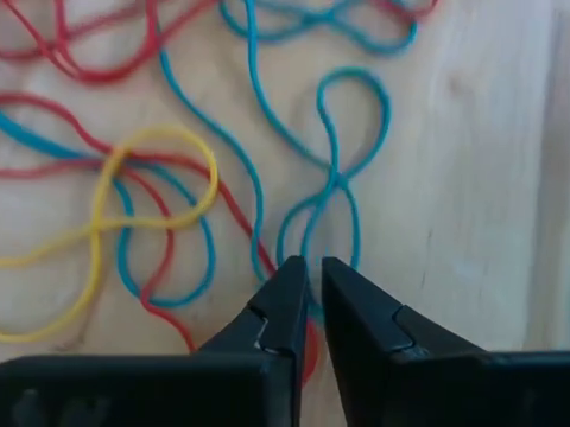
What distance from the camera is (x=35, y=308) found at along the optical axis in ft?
0.366

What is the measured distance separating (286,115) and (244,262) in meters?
0.051

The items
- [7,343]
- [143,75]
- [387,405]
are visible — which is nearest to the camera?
[387,405]

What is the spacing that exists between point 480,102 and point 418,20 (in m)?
0.038

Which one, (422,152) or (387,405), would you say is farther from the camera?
(422,152)

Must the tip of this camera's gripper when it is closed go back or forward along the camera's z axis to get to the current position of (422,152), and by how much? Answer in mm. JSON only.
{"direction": "forward", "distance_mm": 23}

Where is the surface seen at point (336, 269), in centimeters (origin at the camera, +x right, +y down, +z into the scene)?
(1.3, 1.4, 9.6)

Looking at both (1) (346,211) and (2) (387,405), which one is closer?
(2) (387,405)

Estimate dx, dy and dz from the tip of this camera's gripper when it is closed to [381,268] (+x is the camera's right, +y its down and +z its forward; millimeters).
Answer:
(20, 0, 13)

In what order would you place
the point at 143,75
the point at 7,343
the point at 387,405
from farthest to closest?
1. the point at 143,75
2. the point at 7,343
3. the point at 387,405

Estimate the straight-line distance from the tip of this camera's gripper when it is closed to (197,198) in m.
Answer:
0.046

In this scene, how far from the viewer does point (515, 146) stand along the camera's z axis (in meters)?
0.136

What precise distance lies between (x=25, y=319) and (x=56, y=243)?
23 mm

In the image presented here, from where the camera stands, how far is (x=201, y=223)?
0.121 meters

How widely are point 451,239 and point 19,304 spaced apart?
13.4 centimetres

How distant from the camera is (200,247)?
11.9 cm

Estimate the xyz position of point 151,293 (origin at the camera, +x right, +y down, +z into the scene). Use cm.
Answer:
(-4.0, 2.4, 11.5)

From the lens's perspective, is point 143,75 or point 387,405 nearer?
point 387,405

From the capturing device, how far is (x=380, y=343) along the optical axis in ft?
0.212

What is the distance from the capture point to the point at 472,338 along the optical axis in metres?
0.120

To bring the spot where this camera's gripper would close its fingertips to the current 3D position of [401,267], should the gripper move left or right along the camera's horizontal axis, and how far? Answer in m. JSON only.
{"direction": "right", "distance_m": 0.026}

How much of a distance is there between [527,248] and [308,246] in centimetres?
7.4

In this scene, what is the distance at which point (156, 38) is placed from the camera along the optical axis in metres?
0.133

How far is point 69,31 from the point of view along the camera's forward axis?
13.1 cm

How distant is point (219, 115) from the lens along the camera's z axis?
0.129 meters

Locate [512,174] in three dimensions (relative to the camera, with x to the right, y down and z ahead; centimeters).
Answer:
(7.9, -1.3, 13.3)

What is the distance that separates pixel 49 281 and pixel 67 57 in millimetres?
74
